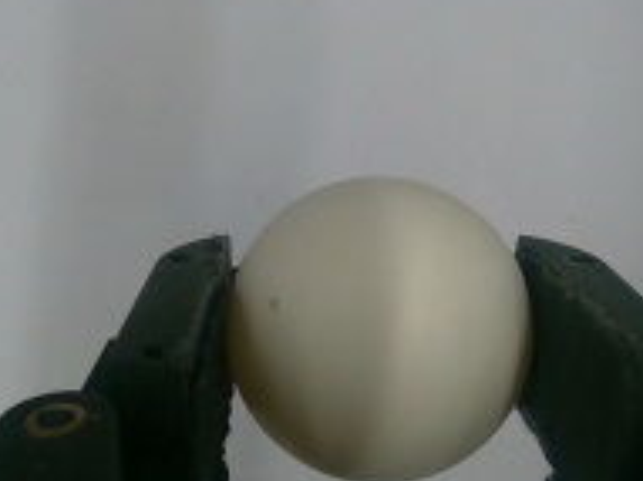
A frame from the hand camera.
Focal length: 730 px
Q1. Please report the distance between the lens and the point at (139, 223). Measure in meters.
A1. approximately 0.313 meters

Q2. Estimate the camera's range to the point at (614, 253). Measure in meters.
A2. approximately 0.280 meters

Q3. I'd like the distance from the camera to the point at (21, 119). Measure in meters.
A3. approximately 0.325 meters

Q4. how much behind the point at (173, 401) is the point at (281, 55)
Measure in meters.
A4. approximately 0.234 meters

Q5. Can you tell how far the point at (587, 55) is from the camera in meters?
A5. approximately 0.286 meters

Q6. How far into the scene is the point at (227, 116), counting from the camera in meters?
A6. approximately 0.308 meters

